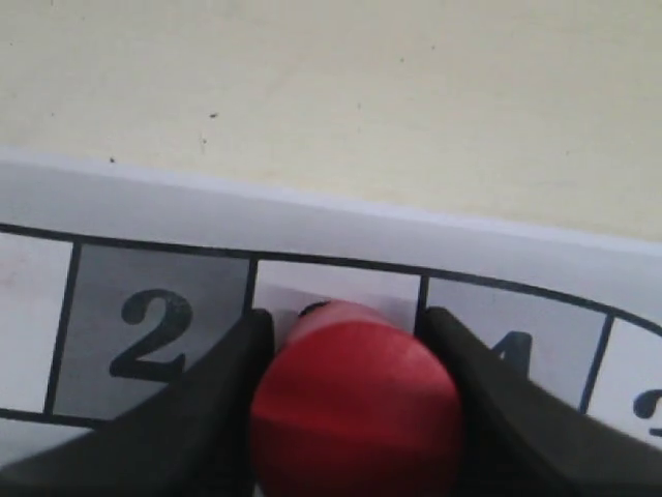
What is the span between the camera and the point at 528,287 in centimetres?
13.7

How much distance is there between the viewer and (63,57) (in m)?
0.140

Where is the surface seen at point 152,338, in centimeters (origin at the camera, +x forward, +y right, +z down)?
(13.4, -4.6, 2.8)

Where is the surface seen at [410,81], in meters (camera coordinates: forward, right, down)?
(0.142, 0.022, -0.041)

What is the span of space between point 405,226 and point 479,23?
0.201ft

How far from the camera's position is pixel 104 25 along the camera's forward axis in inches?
5.55

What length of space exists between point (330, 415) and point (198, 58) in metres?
0.102

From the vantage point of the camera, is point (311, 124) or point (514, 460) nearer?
point (514, 460)

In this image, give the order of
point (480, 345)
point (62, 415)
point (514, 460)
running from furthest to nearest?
point (62, 415), point (480, 345), point (514, 460)

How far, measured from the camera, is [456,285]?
5.38 inches

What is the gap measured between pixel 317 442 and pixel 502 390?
0.031 m

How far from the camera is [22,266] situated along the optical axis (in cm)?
13.5

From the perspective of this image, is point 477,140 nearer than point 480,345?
No

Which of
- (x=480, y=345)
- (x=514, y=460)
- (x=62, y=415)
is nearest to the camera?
(x=514, y=460)

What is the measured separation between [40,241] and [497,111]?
0.128 metres

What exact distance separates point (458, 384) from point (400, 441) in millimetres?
14

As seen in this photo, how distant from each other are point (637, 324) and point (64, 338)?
0.495 ft

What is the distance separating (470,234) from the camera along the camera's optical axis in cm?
13.8

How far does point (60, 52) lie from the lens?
140mm

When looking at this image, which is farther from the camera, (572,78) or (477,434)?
(572,78)

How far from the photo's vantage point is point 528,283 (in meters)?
0.137

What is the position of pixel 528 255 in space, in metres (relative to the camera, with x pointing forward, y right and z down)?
(0.138, 0.053, 0.007)

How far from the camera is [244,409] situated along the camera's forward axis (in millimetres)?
88
